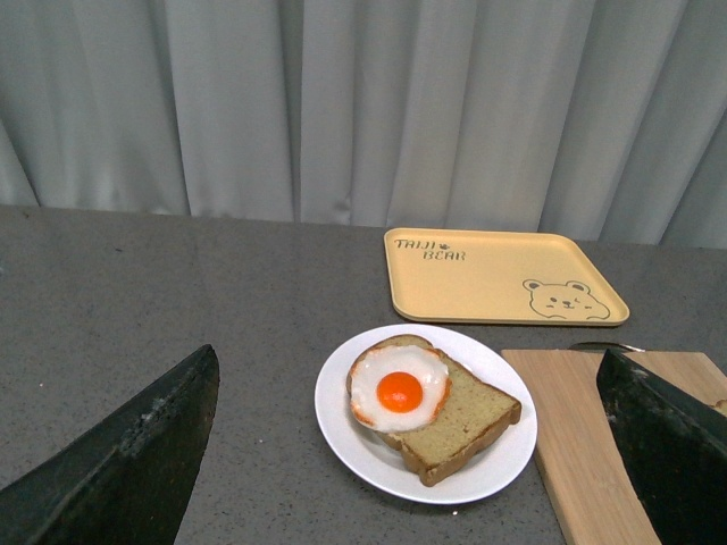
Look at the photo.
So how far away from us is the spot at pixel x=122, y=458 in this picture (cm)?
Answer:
6.6 cm.
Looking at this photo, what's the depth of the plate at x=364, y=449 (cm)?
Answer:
37.3 cm.
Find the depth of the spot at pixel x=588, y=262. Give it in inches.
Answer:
26.9 in.
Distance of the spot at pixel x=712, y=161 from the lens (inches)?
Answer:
28.1 in.
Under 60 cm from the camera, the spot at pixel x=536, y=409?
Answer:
Yes.
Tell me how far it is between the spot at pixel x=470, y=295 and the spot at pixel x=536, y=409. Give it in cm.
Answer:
20.2 cm.
